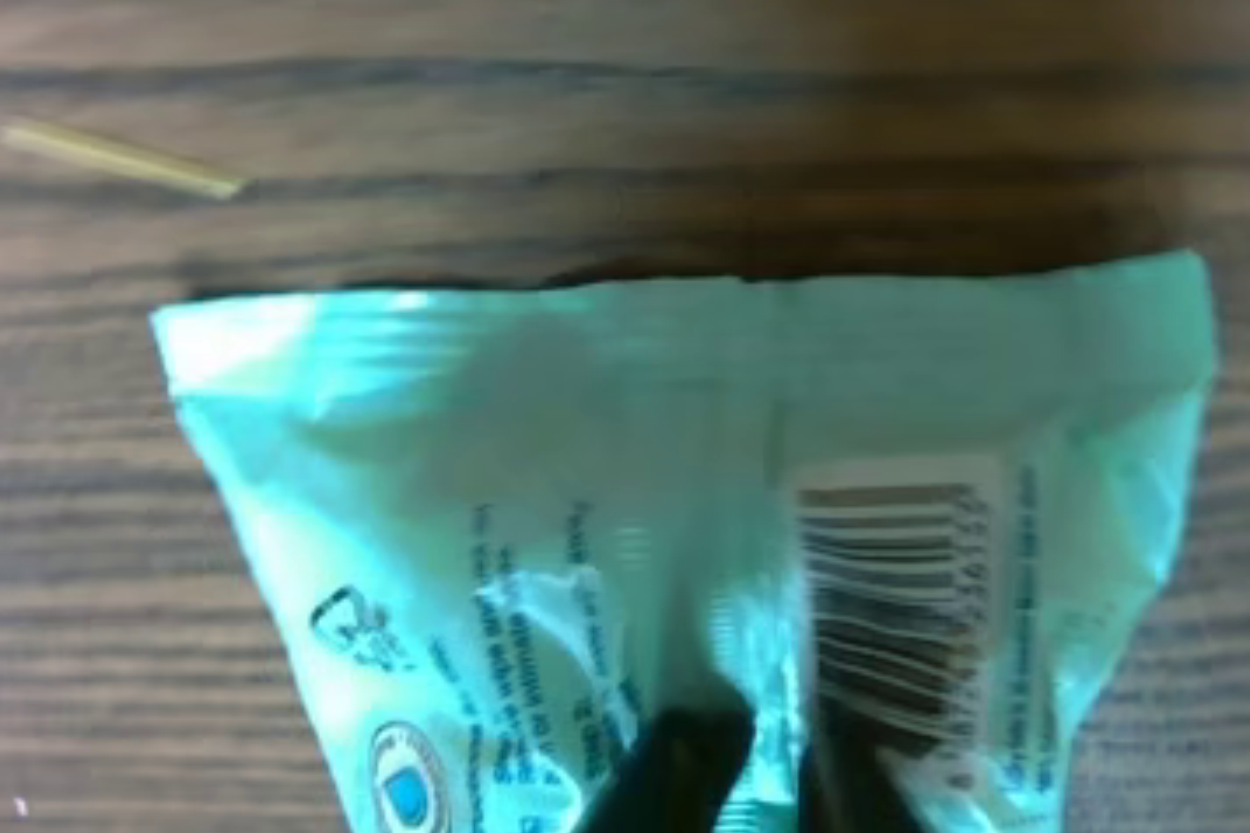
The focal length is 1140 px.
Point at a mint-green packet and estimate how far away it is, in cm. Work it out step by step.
Location: (617, 502)
Edge pixels: (290, 653), (1136, 614)
Span in pixels = √((1136 − 290)² + (653 − 614)²) = 847 px
True span ≈ 7.3 cm
Depth = focal length × true span / span in pixels = 1140 × 7.3 / 847 = 9.8 cm
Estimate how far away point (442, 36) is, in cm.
8.9
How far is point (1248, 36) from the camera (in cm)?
8.4
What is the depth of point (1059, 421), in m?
0.090
